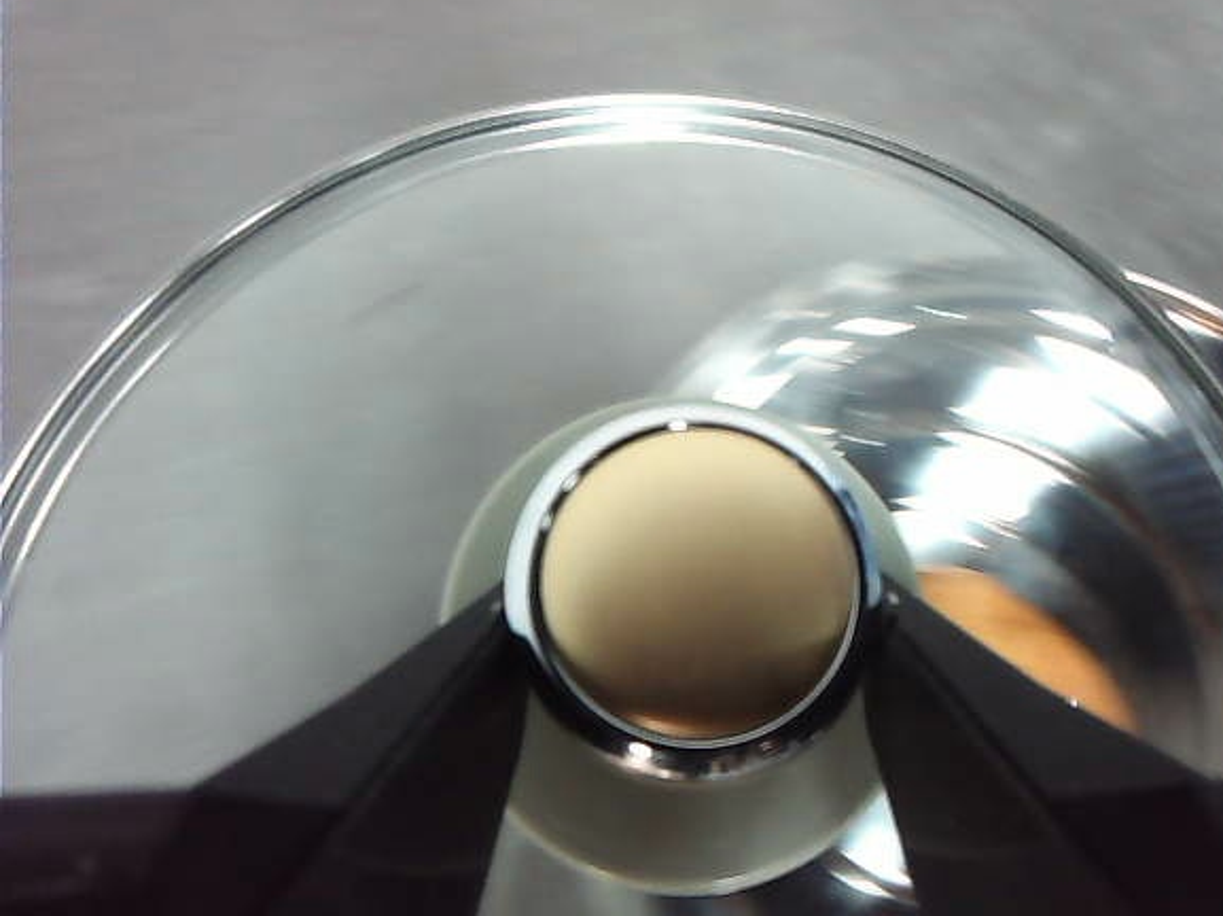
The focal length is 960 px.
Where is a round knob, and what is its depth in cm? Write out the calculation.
Position in the image: (700, 556)
Endpoints: (539, 584), (857, 584)
Size in the image = 857 - 539 = 318 px
Physical size ≈ 3.6 cm
Distance from the camera = focal length × physical size / size in the image = 960 × 3.6 / 318 = 10.9 cm
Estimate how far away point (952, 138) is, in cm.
50.6
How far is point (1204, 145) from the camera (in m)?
0.511
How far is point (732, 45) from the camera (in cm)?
53.3
